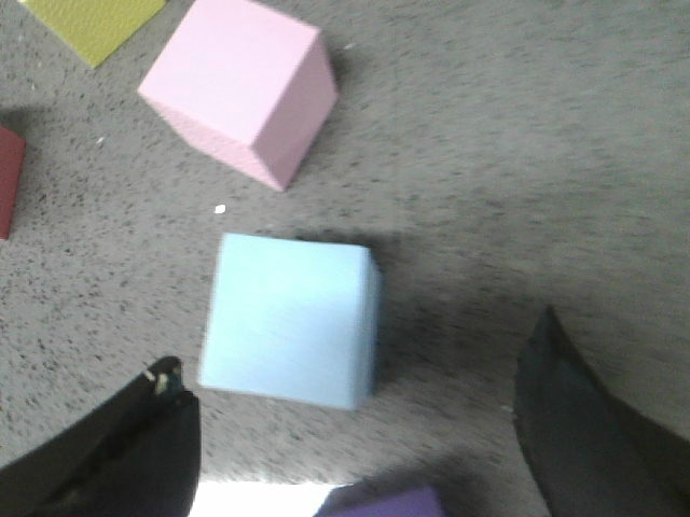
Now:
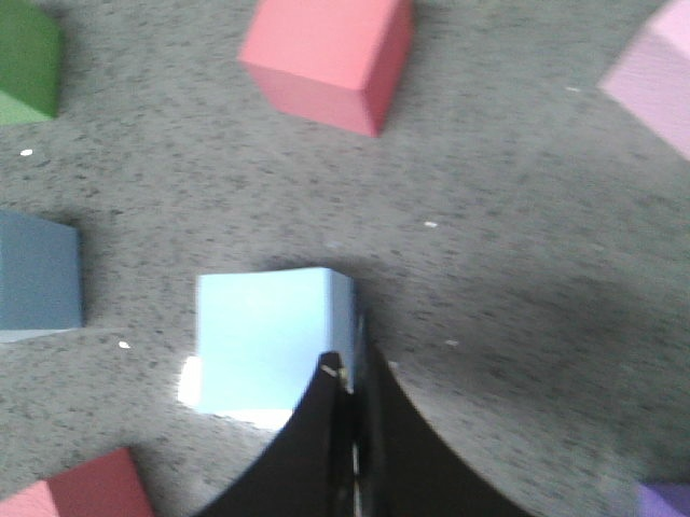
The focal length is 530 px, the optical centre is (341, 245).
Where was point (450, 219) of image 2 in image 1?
[86, 298]
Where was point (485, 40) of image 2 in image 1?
[96, 126]
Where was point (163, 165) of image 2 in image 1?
out of view
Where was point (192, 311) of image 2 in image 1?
out of view
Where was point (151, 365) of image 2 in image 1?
out of view
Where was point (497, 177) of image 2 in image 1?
[124, 247]
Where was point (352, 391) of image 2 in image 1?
on the gripper
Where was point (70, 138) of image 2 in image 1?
out of view
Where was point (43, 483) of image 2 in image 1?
out of view
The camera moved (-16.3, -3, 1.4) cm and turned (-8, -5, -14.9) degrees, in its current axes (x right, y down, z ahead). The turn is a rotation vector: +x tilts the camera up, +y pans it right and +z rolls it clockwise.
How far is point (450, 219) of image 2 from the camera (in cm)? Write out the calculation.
Match in image 1: (86, 298)
Lens distortion: small
Corrected for the turn = (86, 298) rotated by (8, 5, 14.9) degrees = (144, 165)
Disparity in x = 144 - 450 = -306 px
Pixels from centre = 144 - 341 = -197 px
Depth = (focal length * move right - pixels from centre * move ahead) / disparity = (530 * (-16.3) - (-197) * 1.4) / (-306) = (-8639 - (-275.8)) / (-306) = -8363.2 / (-306) = 27.3 cm
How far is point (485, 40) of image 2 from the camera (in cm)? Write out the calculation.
Match in image 1: (96, 126)
Lens distortion: small
Corrected for the turn = (96, 126) rotated by (8, 5, 14.9) degrees = (188, -4)
Disparity in x = 188 - 485 = -297 px
Pixels from centre = 188 - 341 = -153 px
Depth = (focal length * move right - pixels from centre * move ahead) / disparity = (530 * (-16.3) - (-153) * 1.4) / (-297) = (-8639 - (-214.2)) / (-297) = -8424.8 / (-297) = 28.4 cm
